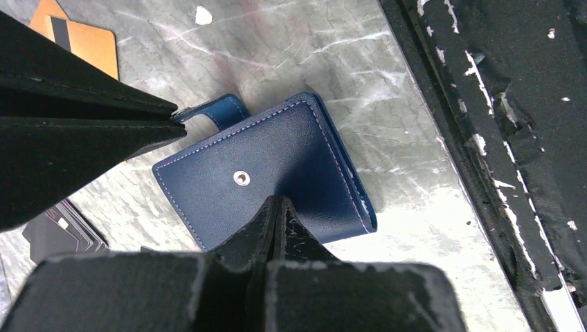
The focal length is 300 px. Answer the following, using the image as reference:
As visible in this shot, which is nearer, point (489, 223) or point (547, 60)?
point (547, 60)

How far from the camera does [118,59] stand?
6.86 inches

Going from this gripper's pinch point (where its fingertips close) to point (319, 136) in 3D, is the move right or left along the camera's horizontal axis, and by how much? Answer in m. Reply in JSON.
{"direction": "right", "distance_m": 0.018}

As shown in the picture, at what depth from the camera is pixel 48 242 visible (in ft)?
0.89

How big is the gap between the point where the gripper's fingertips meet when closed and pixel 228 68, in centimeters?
7.3

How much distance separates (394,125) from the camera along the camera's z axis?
134mm

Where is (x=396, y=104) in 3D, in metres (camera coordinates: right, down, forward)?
(0.046, -0.028, 0.130)

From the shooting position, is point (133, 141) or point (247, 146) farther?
point (247, 146)

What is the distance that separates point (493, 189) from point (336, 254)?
8.7cm

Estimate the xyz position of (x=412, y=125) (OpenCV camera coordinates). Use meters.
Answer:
(0.053, -0.019, 0.132)

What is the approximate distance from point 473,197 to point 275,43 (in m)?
0.12

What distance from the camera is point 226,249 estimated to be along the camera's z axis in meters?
0.08

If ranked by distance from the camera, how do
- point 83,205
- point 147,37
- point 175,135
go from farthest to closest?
point 83,205 > point 147,37 > point 175,135

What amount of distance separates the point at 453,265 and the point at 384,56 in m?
0.11

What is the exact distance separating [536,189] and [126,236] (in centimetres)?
26.9

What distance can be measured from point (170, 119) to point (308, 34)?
2.74 inches

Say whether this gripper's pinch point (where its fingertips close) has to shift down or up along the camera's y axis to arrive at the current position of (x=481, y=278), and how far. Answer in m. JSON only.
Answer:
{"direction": "down", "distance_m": 0.038}

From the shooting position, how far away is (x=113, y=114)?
0.10 metres

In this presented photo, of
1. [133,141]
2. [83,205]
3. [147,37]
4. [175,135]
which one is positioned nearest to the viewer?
[133,141]

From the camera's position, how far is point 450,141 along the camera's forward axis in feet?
0.42

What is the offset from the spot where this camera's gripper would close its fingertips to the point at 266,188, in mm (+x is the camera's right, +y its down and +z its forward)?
(-7, -7, 1)

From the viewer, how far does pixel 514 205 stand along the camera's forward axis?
0.421 feet

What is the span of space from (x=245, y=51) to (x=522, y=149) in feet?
0.42

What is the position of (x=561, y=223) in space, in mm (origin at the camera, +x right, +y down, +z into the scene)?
(113, 23, 124)

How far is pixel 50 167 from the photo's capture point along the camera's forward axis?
0.07 m

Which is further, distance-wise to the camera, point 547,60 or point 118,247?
point 118,247

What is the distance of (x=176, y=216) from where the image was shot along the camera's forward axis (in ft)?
0.69
